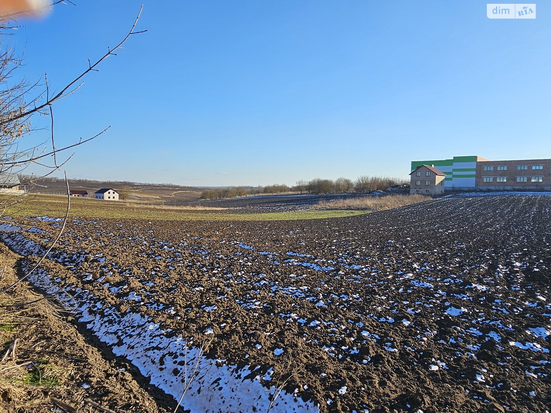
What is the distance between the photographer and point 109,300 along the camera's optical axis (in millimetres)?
6148

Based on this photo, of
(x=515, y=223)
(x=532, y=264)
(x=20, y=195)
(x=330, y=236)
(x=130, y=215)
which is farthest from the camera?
(x=130, y=215)

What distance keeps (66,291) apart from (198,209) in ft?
102

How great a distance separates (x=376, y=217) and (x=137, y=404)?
23.6 metres

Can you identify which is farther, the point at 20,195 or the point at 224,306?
the point at 224,306

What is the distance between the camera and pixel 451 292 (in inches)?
276

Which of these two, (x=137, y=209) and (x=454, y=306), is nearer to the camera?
(x=454, y=306)

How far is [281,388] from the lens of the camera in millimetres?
3609

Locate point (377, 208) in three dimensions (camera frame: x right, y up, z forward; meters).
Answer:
(12.44, -0.23, 35.34)

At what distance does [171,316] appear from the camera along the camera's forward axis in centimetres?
546

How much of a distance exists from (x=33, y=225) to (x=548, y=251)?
21.8 meters

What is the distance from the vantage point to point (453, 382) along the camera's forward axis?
3.87 metres

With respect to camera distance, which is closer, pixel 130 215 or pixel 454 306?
pixel 454 306

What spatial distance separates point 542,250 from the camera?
1105cm

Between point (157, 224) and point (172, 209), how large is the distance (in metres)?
17.3

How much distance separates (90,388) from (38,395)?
582mm

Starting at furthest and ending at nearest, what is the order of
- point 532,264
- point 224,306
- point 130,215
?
point 130,215 > point 532,264 > point 224,306

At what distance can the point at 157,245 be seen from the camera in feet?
37.3

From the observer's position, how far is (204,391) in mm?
3791

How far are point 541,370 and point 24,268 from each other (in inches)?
464

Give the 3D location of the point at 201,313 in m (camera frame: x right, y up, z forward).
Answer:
(-1.42, -2.07, 5.62)

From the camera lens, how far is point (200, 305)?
599cm

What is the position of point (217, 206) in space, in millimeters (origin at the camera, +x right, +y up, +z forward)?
(-10806, 32, 54219)
